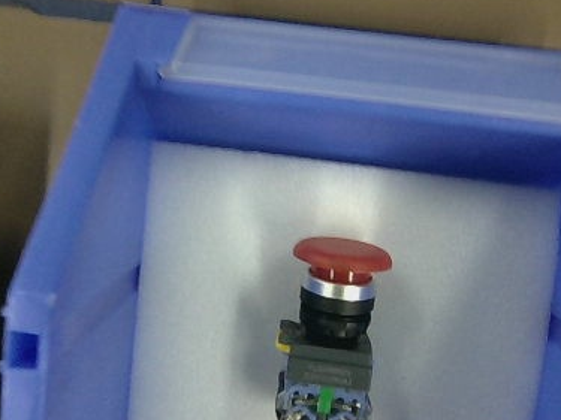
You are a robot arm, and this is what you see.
From the lens, the point at (x=271, y=38) is about 26.4 centimetres away.
The image puts the point at (x=443, y=353) at a depth of 29.6 centimetres.
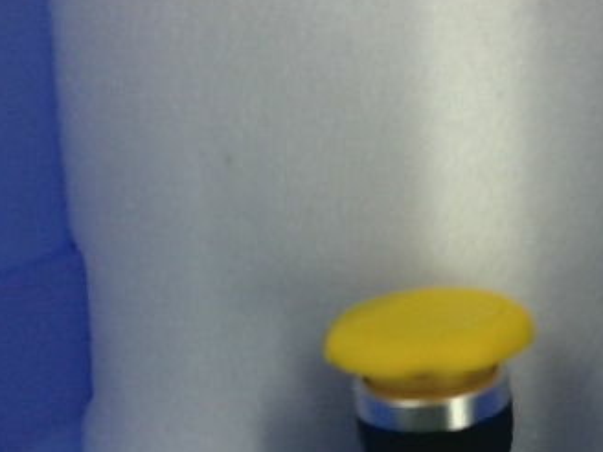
From the lens, the point at (x=388, y=184) is about 17.4 centimetres away.
The image puts the point at (x=10, y=52) at a depth of 16.5 centimetres.
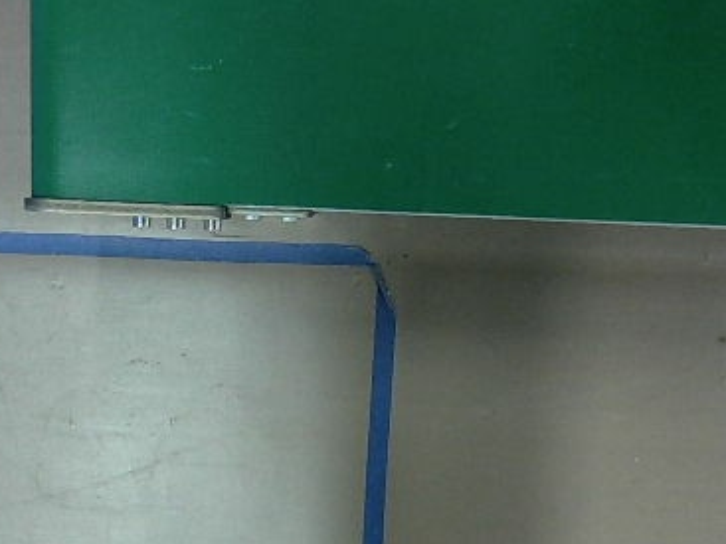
From the lens, the point at (x=578, y=335) is about 44.6 centimetres away.
The image puts the point at (x=161, y=268) at a depth of 43.2 centimetres.
